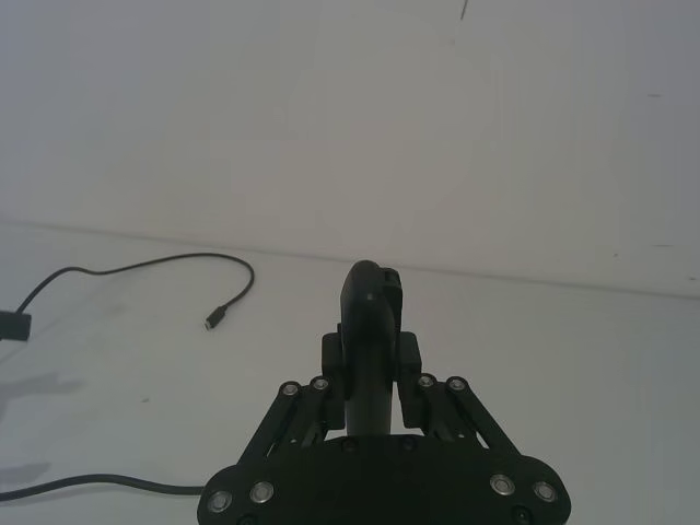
range to pixel (x=398, y=151) ... 22.1 inches.
pixel (x=440, y=151) compared to pixel (x=615, y=467), nearer ... Pixel (x=615, y=467).
pixel (x=47, y=398) z distance from camera ... 16.0 inches.
foreground pick, pixel (x=105, y=395) vs pixel (x=671, y=290) ... Pixel (x=105, y=395).
pixel (x=47, y=398) to pixel (x=299, y=474) straight line ... 16.4 inches.
